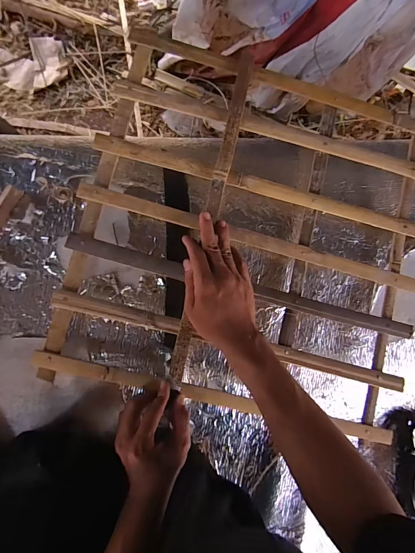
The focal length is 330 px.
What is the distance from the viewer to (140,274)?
488 millimetres

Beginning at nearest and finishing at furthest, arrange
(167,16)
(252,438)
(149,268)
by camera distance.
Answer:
1. (149,268)
2. (252,438)
3. (167,16)

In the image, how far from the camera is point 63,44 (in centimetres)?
112.4

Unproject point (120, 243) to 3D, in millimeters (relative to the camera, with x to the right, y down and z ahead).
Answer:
(-126, -50, 487)

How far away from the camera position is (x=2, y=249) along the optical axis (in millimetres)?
479

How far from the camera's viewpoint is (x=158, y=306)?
49.5 centimetres

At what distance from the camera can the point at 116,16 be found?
1.144 metres

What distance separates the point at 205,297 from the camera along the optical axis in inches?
16.27

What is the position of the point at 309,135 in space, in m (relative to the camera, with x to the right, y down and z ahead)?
(0.158, -0.218, 0.486)

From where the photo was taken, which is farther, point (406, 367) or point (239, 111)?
point (406, 367)

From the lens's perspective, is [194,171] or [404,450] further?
[404,450]

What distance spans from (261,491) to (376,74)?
100.1 cm

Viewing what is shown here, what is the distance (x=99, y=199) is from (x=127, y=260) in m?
0.094

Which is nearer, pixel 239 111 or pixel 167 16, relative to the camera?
pixel 239 111

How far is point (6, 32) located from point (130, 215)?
3.713ft

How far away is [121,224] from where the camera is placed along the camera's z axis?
0.488 meters

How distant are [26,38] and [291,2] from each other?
945 millimetres

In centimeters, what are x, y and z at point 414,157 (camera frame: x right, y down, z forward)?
(34.3, -19.7, 51.2)

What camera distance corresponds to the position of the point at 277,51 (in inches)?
31.60

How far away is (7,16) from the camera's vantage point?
1.126m

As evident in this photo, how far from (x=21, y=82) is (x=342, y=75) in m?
1.050

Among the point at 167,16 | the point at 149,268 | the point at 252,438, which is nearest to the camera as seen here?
the point at 149,268

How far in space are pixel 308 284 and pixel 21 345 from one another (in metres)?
0.430
